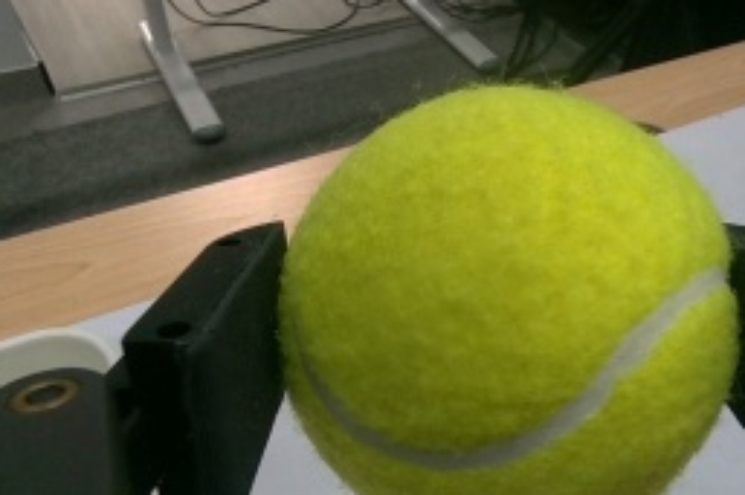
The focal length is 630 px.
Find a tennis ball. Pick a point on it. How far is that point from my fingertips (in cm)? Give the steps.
Where the fingertips would meet: at (485, 294), depth ≈ 10.8 cm
Tennis ball: at (505, 302), depth ≈ 6.1 cm
Forward = object depth - fingertip depth = 6.1 - 10.8 = -4.7 cm
Right of the fingertips ≈ 0.0 cm
Down from the fingertips ≈ 0.3 cm
Distance = sqrt(forward^2 + right^2 + down^2) = sqrt((-4.7)^2 + 0.0^2 + 0.3^2) = 4.7 cm
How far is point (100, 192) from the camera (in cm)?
129.9
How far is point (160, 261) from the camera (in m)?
0.367
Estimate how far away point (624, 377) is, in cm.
6.4
